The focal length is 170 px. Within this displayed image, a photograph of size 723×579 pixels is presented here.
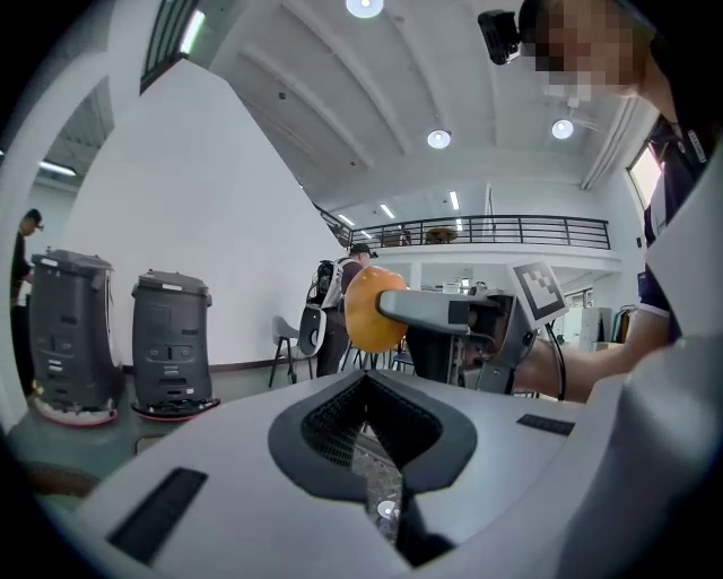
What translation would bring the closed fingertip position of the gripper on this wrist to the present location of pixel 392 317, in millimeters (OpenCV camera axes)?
(18, -29, 31)

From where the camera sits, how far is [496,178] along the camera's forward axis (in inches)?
136.42

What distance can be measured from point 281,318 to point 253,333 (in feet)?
1.502

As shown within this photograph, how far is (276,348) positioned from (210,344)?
2.872 ft

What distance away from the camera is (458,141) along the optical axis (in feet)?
11.484

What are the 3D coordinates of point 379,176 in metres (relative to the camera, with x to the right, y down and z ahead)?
(0.578, -3.867, 5.293)

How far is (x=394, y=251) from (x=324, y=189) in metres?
4.464

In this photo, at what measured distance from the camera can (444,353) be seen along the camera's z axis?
6.27 inches

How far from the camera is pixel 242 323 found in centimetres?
180.0

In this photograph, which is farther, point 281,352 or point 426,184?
point 426,184

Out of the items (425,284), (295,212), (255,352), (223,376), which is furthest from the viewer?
(425,284)

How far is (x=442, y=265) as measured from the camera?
4148mm

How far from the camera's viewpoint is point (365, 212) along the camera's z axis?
710.2 cm

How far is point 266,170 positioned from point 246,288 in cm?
154.2

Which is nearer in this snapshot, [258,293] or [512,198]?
[258,293]

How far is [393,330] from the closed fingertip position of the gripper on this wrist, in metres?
0.048

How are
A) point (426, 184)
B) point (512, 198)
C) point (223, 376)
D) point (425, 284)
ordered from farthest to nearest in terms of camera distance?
point (425, 284), point (426, 184), point (512, 198), point (223, 376)

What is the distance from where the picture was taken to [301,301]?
2501 mm

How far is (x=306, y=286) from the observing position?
2.576m

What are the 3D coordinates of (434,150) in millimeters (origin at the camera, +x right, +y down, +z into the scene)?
(2192, -4189, 4140)

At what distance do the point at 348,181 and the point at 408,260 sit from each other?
410.2 cm

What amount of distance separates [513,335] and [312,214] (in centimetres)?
284.4

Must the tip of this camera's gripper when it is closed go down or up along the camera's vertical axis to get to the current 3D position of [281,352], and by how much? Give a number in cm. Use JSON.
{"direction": "down", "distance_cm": 61.0}

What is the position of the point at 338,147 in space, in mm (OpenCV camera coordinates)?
(-761, -4467, 4483)

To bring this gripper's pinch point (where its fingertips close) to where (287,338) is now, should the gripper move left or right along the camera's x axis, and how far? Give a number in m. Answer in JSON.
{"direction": "left", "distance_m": 0.755}

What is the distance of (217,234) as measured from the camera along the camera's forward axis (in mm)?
1475

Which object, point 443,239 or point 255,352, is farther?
point 443,239
